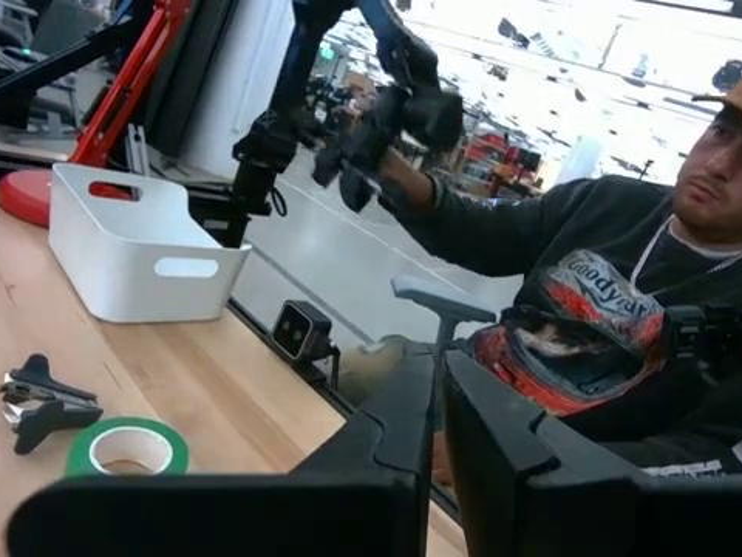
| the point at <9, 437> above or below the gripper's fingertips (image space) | below |
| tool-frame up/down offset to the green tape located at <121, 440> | down by 13.2 cm |
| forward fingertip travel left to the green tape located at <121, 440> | 14.9 cm |
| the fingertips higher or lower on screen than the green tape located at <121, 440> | higher |
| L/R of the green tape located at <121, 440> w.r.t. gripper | left |
